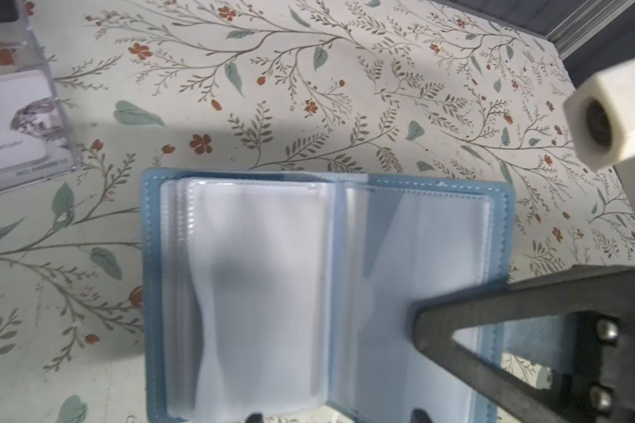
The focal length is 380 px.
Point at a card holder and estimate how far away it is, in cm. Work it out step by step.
Pixel: (291, 264)
Endpoints: (308, 408), (329, 174)
Apparent size = √((329 - 308)² + (408 - 174)²) = 235 px
Actual size ≈ 9.8 cm
Distance from the camera = focal length · actual size / apparent size = 380 · 9.8 / 235 = 15.8 cm
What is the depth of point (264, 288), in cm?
15.6
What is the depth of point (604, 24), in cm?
64.1
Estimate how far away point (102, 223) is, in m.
0.23
